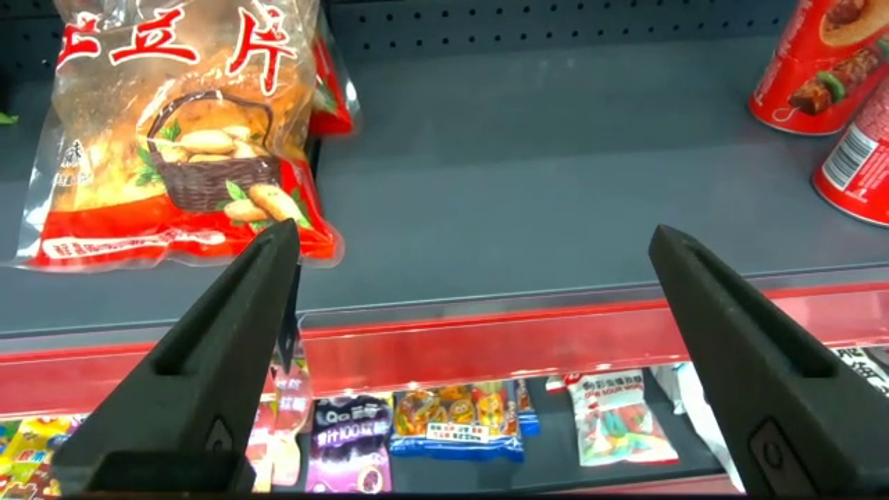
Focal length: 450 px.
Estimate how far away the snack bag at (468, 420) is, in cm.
54.2
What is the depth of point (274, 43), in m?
0.253
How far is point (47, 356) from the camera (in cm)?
22.0
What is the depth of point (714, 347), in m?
0.097
